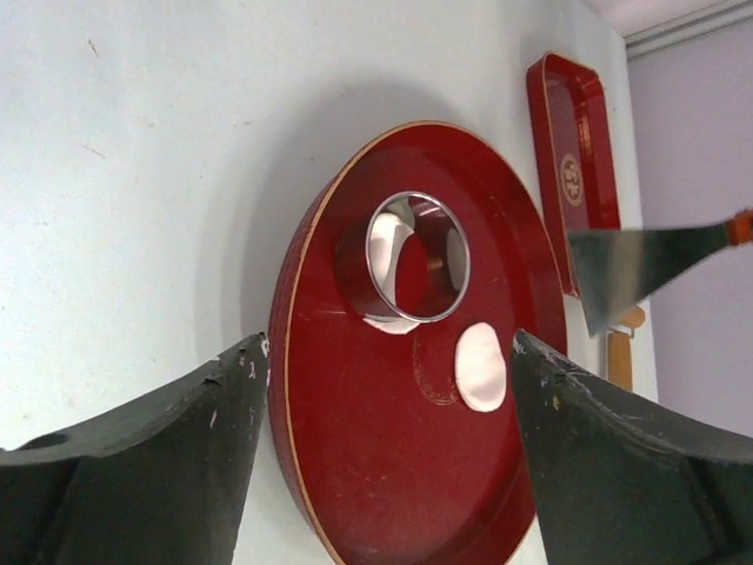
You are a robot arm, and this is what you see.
Input: Should you shift left or right to be lined up with the neat round dumpling wrapper at (481, 367)?
Output: right
Input: Is the round red plate at (405, 470) at a distance of less than 3 inches from the tips of the gripper fingers? Answer yes or no.
Output: no
Input: How far forward must the end effector still travel before its fingertips draw level with the neat round dumpling wrapper at (481, 367)? (Unit: inches)
Output: 4.3
